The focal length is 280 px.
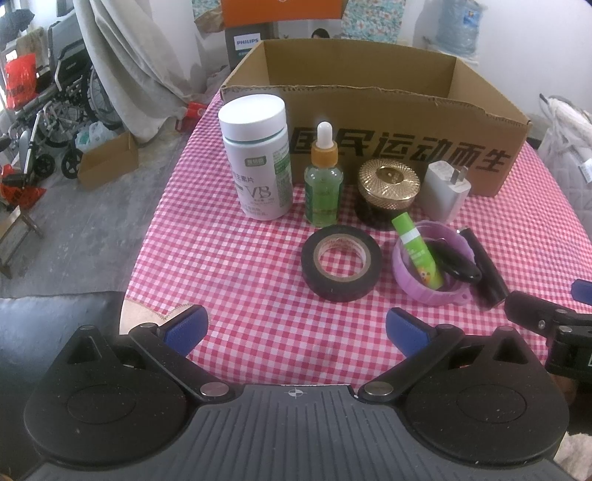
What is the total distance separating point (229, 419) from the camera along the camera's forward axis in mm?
50

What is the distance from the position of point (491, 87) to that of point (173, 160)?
44.64 inches

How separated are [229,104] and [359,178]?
0.400 feet

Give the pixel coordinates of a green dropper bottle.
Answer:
(322, 182)

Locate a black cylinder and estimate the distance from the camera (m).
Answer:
(486, 269), 0.193 m

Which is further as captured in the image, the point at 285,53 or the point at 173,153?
the point at 173,153

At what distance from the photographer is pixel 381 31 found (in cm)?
121.3

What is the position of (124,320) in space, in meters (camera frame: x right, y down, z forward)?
(-0.147, 0.065, 0.196)

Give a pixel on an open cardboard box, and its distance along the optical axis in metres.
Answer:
(392, 123), 0.212 metres

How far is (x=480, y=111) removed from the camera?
18.6 cm

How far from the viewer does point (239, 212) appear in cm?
26.2

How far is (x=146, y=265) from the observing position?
0.227m

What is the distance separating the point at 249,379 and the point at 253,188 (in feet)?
0.477

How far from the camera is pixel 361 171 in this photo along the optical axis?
229mm

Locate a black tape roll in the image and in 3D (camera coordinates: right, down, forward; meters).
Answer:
[340,267], at (0.034, 0.020, 0.222)

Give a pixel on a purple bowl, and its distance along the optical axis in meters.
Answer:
(410, 282), 0.191 meters

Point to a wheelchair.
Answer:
(63, 123)

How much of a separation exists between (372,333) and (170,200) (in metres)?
0.237

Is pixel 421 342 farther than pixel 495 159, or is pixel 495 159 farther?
pixel 495 159

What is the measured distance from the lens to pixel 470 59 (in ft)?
3.590

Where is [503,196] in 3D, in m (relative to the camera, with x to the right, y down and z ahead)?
(0.251, -0.057, 0.268)

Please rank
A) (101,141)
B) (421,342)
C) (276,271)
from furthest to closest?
1. (101,141)
2. (276,271)
3. (421,342)

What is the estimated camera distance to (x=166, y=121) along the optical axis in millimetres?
1160
